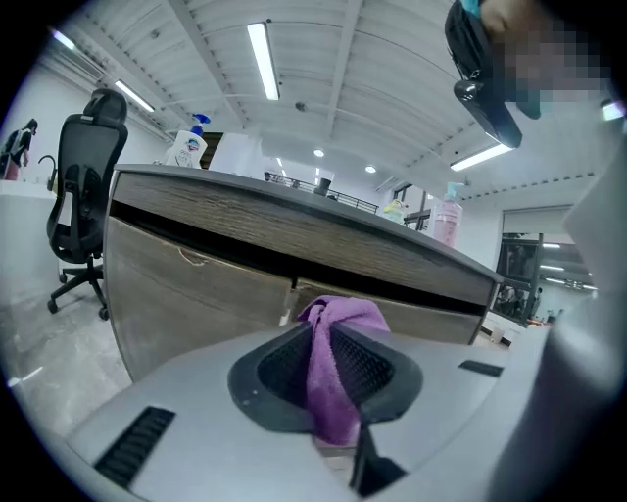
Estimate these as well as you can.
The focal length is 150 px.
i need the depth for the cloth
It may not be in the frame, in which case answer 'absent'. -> 3.8 inches
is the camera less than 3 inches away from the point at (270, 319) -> No
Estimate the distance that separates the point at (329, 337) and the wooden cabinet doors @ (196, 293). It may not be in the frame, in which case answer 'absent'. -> 6.5 inches
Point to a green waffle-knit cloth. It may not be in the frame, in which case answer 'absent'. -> absent
